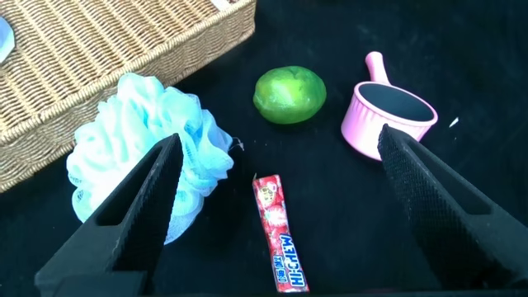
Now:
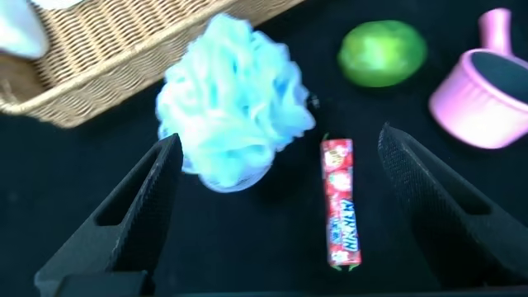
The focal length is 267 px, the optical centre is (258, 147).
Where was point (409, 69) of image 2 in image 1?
[316, 104]
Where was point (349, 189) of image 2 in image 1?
[285, 223]
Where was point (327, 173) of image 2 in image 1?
[262, 211]
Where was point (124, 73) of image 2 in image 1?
[33, 142]
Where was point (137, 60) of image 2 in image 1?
[47, 127]
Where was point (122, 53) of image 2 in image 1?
[29, 120]
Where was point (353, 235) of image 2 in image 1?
[298, 270]
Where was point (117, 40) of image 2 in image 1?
[24, 108]
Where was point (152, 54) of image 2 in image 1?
[64, 120]
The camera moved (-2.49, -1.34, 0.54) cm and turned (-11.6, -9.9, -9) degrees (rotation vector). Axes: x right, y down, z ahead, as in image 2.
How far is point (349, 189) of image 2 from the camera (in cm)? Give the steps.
Match in image 1: (285, 223)
Lens distortion: small
With the camera's turn undone = (285, 223) rotated by (11.6, 9.9, 9) degrees = (323, 175)
Disparity in x = 323 - 349 = -26 px
Pixels from centre = 323 - 258 = 65 px
Depth = (focal length * move right - pixels from centre * move ahead) / disparity = (267 * (-2.49) - 65 * 0.54) / (-26) = (-664.83 - 35.1) / (-26) = -699.93 / (-26) = 26.9 cm
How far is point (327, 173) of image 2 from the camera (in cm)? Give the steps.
Match in image 1: (262, 211)
Lens distortion: small
With the camera's turn undone = (262, 211) rotated by (11.6, 9.9, 9) degrees = (302, 160)
Disparity in x = 302 - 327 = -25 px
Pixels from centre = 302 - 258 = 44 px
Depth = (focal length * move right - pixels from centre * move ahead) / disparity = (267 * (-2.49) - 44 * 0.54) / (-25) = (-664.83 - 23.76) / (-25) = -688.59 / (-25) = 27.5 cm
